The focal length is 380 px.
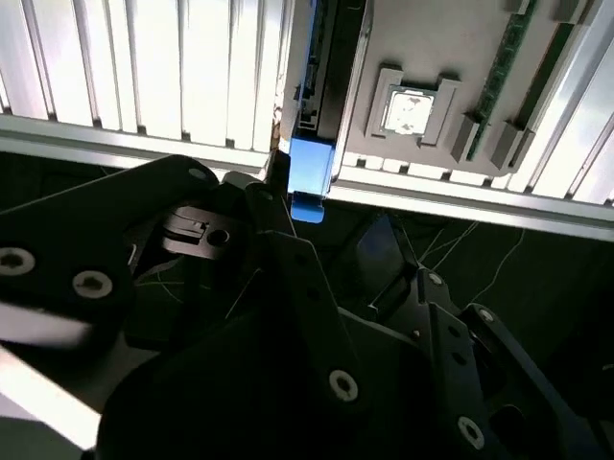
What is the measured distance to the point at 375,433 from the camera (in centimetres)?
6.6

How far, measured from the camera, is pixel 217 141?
1.120 ft

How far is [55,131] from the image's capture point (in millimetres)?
342

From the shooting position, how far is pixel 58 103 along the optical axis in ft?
1.078

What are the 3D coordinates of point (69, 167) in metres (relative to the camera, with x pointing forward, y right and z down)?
(1.293, -0.812, -0.210)

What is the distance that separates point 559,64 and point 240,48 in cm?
24.4

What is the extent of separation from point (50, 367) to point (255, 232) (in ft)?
0.175

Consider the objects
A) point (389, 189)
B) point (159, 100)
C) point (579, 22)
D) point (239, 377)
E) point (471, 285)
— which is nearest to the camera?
point (239, 377)

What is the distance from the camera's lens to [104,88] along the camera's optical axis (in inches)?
12.61

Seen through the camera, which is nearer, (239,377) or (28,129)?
(239,377)

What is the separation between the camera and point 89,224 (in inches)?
2.93

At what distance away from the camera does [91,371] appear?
2.49 inches

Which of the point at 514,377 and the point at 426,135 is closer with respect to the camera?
the point at 514,377

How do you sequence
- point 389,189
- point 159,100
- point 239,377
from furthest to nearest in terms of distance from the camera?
point 389,189
point 159,100
point 239,377

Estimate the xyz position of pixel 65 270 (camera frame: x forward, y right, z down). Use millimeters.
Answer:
(64, -41, 7)

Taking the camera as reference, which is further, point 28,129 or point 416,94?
point 28,129

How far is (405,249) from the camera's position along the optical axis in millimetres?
133

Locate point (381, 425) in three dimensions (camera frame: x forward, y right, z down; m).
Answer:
(0.068, 0.014, 0.036)

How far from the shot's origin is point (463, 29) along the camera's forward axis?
278 mm

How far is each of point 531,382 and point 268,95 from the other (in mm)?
283

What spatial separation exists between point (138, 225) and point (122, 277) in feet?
0.058

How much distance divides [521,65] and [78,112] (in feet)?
1.215

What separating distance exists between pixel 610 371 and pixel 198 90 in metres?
2.188
